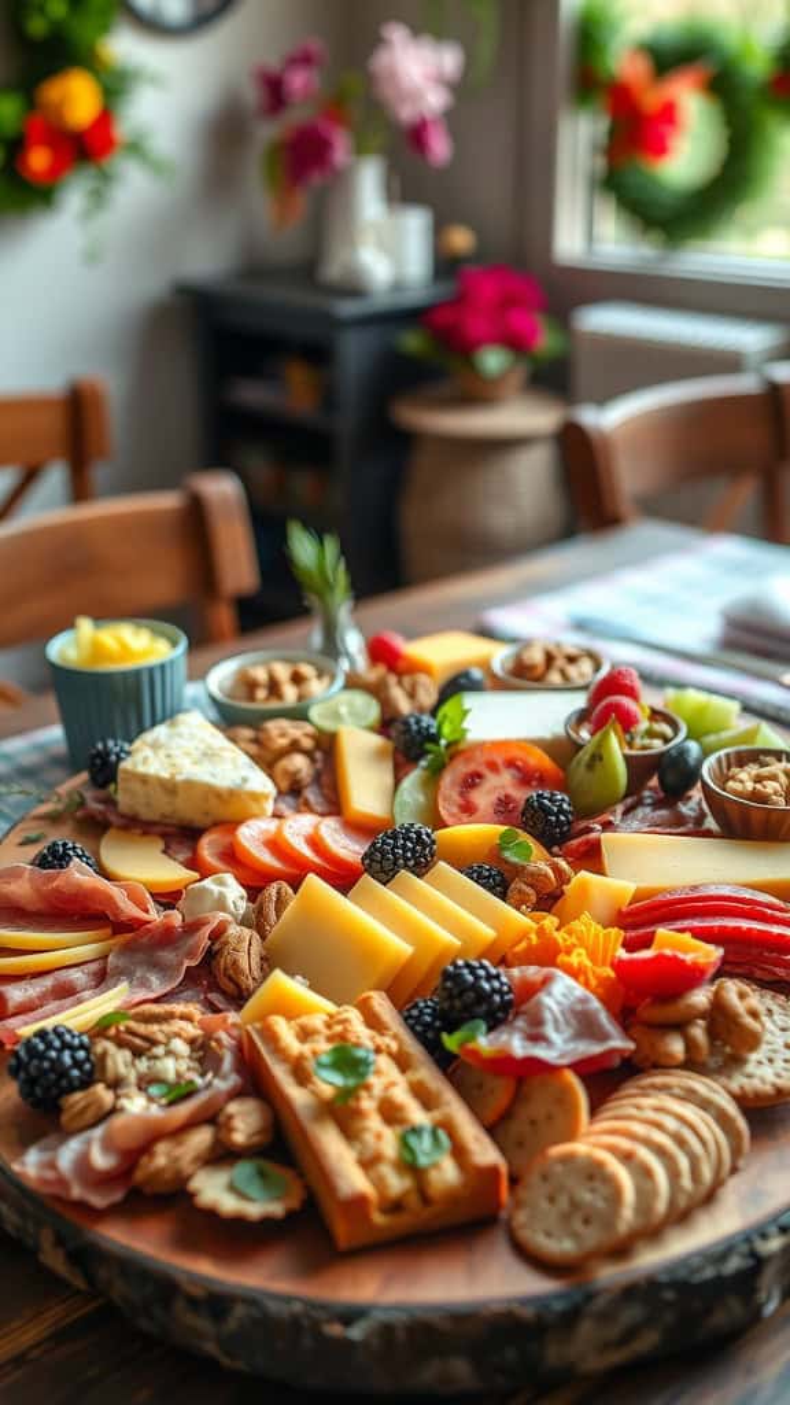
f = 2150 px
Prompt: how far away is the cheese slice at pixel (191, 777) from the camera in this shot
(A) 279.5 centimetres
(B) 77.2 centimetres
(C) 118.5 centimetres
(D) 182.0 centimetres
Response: (C) 118.5 centimetres

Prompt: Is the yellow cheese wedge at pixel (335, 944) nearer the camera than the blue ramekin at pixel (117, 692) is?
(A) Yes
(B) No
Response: (A) Yes

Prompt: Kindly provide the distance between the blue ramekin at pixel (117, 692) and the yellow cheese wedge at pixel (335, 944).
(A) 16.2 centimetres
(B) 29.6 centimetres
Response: (B) 29.6 centimetres

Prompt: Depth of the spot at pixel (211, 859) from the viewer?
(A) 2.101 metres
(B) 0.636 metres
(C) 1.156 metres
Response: (C) 1.156 metres

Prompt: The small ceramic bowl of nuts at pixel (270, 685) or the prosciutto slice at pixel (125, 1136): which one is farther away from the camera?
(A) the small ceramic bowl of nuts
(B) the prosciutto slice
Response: (A) the small ceramic bowl of nuts

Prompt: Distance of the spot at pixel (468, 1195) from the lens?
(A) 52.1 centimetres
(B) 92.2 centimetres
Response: (B) 92.2 centimetres

